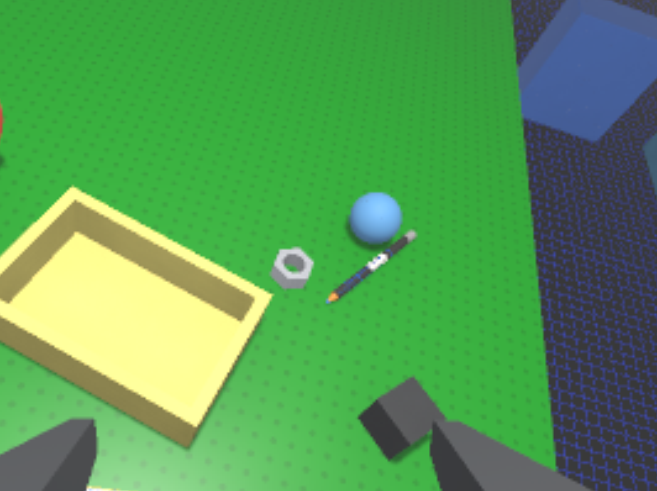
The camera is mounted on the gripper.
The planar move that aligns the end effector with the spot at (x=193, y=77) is 6cm left and 7cm up.
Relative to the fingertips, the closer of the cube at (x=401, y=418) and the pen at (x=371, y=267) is the cube.
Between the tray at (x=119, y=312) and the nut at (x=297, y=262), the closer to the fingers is the tray.
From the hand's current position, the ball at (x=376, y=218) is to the right.
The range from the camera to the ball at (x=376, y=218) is 42cm.
